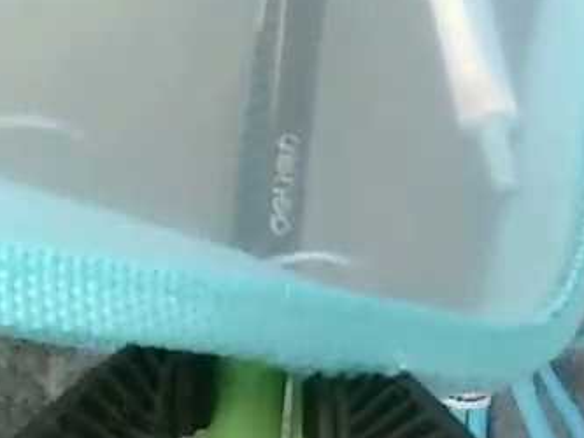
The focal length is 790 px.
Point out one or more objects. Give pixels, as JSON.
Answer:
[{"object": "pouch", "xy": [51, 56]}]

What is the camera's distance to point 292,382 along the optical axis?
0.395 feet

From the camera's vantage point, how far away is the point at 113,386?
0.106 m

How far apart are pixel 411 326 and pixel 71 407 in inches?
1.87

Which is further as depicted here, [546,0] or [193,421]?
[546,0]

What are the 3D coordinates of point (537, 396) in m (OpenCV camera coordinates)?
(0.067, 0.049, 0.215)

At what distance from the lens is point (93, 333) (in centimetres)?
9.5

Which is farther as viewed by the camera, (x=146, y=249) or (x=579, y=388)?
(x=579, y=388)

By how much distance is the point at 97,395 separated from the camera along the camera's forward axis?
0.104 m

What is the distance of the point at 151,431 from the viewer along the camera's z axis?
0.333 feet

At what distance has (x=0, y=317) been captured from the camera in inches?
3.60

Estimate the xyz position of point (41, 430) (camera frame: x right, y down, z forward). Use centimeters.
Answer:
(-3.0, 2.6, 9.7)

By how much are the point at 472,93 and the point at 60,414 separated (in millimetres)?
104

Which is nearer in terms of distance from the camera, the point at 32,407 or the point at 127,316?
the point at 127,316

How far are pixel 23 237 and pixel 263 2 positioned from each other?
83mm

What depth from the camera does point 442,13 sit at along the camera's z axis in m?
0.163

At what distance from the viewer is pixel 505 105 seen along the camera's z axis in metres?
0.160
